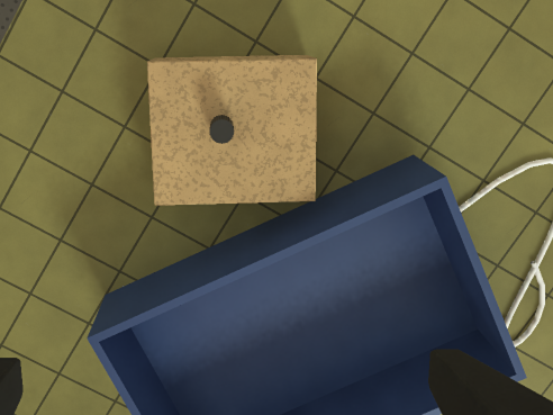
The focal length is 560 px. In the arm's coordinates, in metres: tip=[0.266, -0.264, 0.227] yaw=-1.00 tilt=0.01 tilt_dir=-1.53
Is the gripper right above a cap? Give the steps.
Cap: pixel (221, 129)
Where the gripper would land: (221, 134)
Offset right in the image ~ 0.000 m
Offset up in the image ~ 0.002 m
Image right, in the arm's axes = (cos(yaw), sin(yaw)) = (cos(-1.00), sin(-1.00)) = (0.540, -0.841)
Image up, in the arm's axes = (-sin(yaw), cos(yaw)) = (0.841, 0.540)
Move = offset right * image right + offset up * image up = 0.000 * (0.540, -0.841) + 0.002 * (0.841, 0.540) = (0.002, 0.001) m
Goal = tip + move = (0.266, -0.264) + (0.002, 0.001) = (0.268, -0.263) m
Length of the move = sqrt(0.002**2 + 0.001**2) = 0.002 m
Lined up (within 0.02 m)? 0.002 < 0.02, so yes
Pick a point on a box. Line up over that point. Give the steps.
Box: pixel (259, 119)
Where the gripper would land: (221, 134)
Offset right in the image ~ 0.028 m
Offset up in the image ~ 0.006 m
Image right, in the arm's axes = (cos(yaw), sin(yaw)) = (cos(-1.00), sin(-1.00)) = (0.540, -0.841)
Image up, in the arm's axes = (-sin(yaw), cos(yaw)) = (0.841, 0.540)
Move = offset right * image right + offset up * image up = 0.028 * (0.540, -0.841) + 0.006 * (0.841, 0.540) = (0.020, -0.020) m
Goal = tip + move = (0.266, -0.264) + (0.020, -0.020) = (0.286, -0.284) m
Length of the move = sqrt(0.020**2 + (-0.020)**2) = 0.028 m
Lined up before the move (within 0.02 m)? 0.028 >= 0.02, so no
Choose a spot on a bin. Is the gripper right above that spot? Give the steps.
Bin: pixel (311, 309)
Where the gripper would land: (221, 134)
Offset right in the image ~ 0.078 m
Offset up in the image ~ -0.173 m
Image right, in the arm's axes = (cos(yaw), sin(yaw)) = (cos(-1.00), sin(-1.00)) = (0.540, -0.841)
Image up, in the arm's axes = (-sin(yaw), cos(yaw)) = (0.841, 0.540)
Move = offset right * image right + offset up * image up = 0.078 * (0.540, -0.841) + (-0.173) * (0.841, 0.540) = (-0.103, -0.159) m
Goal = tip + move = (0.266, -0.264) + (-0.103, -0.159) = (0.163, -0.423) m
Length of the move = sqrt((-0.103)**2 + (-0.159)**2) = 0.189 m
Lined up (within 0.02 m)? 0.189 >= 0.02, so no
